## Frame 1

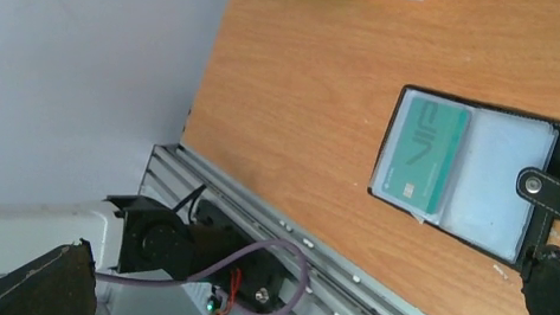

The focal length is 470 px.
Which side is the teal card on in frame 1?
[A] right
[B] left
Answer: A
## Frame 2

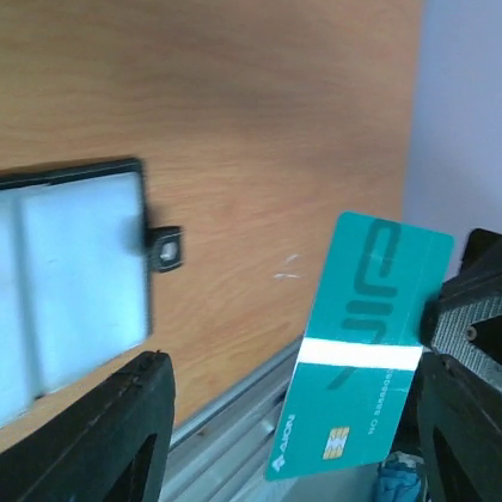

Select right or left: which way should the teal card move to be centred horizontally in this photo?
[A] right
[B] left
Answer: B
